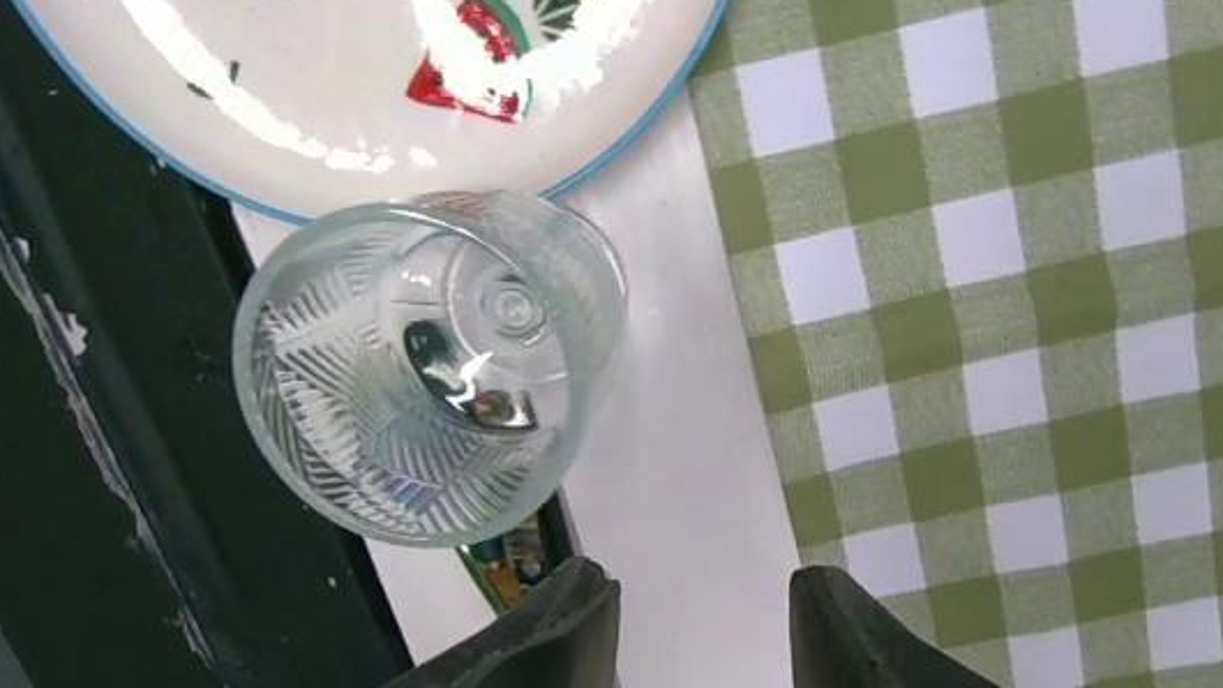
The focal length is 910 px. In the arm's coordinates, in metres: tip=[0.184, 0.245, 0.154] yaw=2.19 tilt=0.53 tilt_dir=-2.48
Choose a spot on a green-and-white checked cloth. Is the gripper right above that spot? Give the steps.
Green-and-white checked cloth: pixel (1088, 190)
Going straight down, the gripper lands at: (718, 368)
Error right in the image: about 0.107 m
Error up in the image: about 0.056 m
Image right, in the arm's axes = (cos(yaw), sin(yaw)) = (cos(2.19), sin(2.19)) = (-0.580, 0.814)
Image up, in the arm's axes = (-sin(yaw), cos(yaw)) = (-0.814, -0.580)
Move = error right * image right + error up * image up = 0.107 * (-0.580, 0.814) + 0.056 * (-0.814, -0.580) = (-0.108, 0.055) m
New position = tip + move = (0.184, 0.245) + (-0.108, 0.055) = (0.076, 0.300) m
Length of the move = sqrt((-0.108)^2 + 0.055^2) = 0.121 m
Lined up (within 0.02 m)? 0.121 >= 0.02, so no
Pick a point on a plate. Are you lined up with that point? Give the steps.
Plate: pixel (310, 61)
Going straight down, the gripper lands at: (718, 368)
Error right in the image: about -0.114 m
Error up in the image: about 0.088 m
Image right, in the arm's axes = (cos(yaw), sin(yaw)) = (cos(2.19), sin(2.19)) = (-0.580, 0.814)
Image up, in the arm's axes = (-sin(yaw), cos(yaw)) = (-0.814, -0.580)
Move = error right * image right + error up * image up = -0.114 * (-0.580, 0.814) + 0.088 * (-0.814, -0.580) = (-0.006, -0.144) m
New position = tip + move = (0.184, 0.245) + (-0.006, -0.144) = (0.178, 0.101) m
Length of the move = sqrt((-0.006)^2 + (-0.144)^2) = 0.144 m
Lined up (within 0.02 m)? 0.144 >= 0.02, so no
